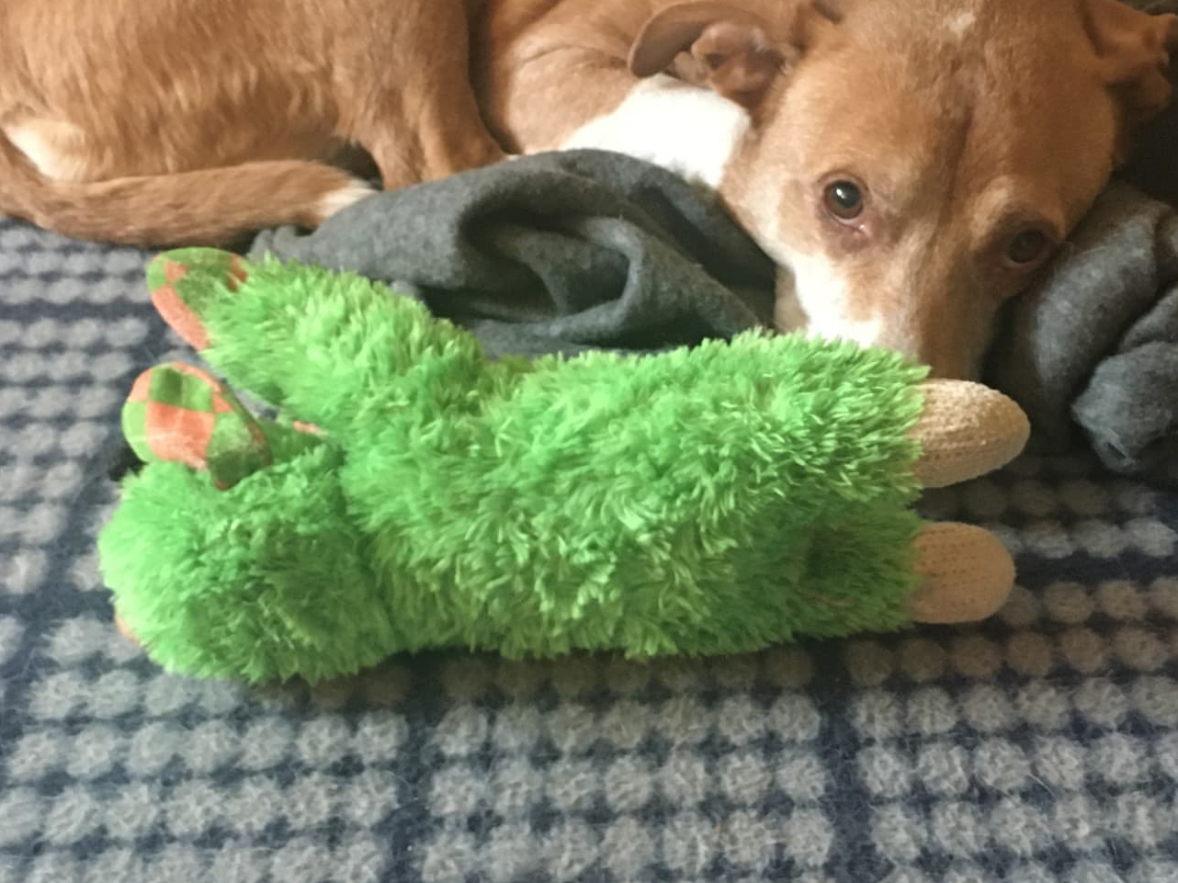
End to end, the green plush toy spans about 31.7 centimeters.
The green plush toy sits 67.8 centimeters from the camera.
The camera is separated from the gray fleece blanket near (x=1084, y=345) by 80.0 centimeters.
